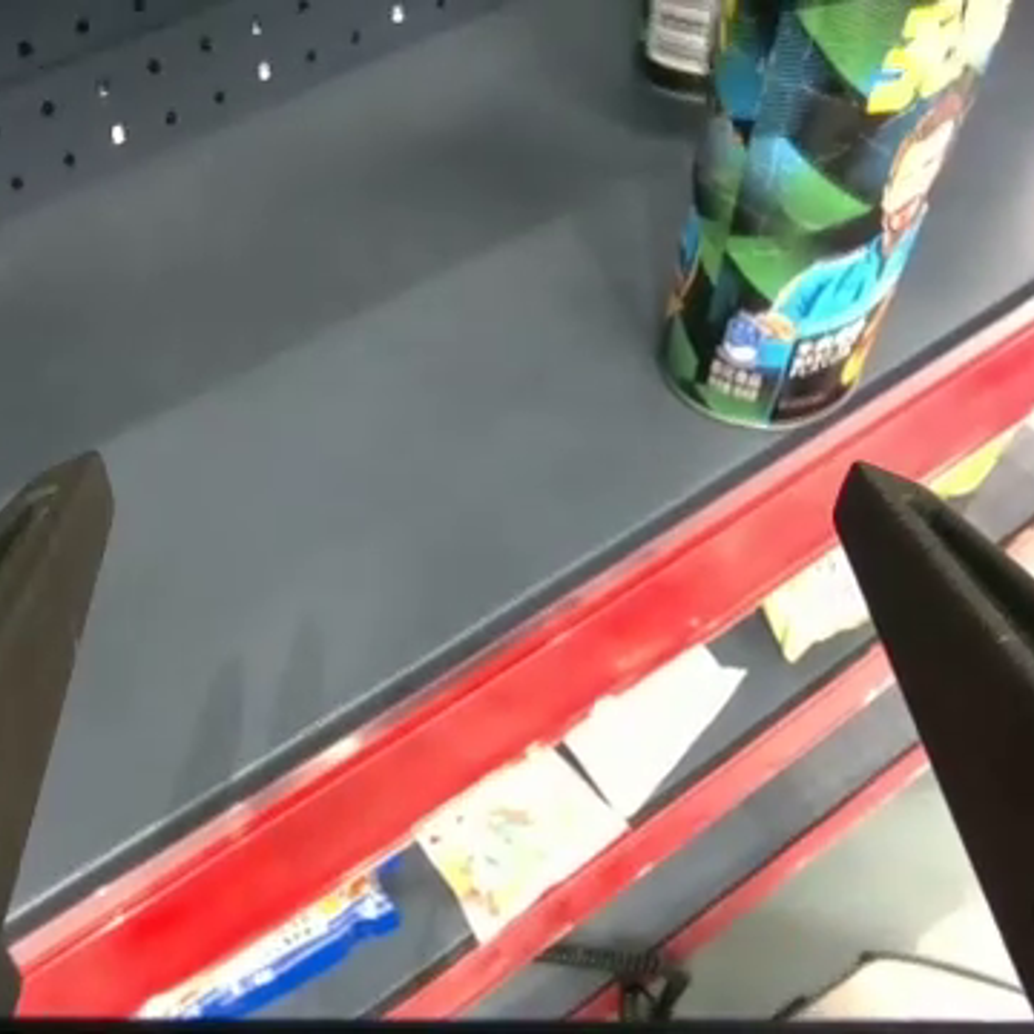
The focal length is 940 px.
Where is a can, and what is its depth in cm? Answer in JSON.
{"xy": [848, 73], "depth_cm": 21.4}
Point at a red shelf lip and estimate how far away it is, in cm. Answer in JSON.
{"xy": [331, 820], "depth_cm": 25.8}
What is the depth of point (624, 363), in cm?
32.6
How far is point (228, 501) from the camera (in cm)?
30.7
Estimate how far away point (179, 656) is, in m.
0.277
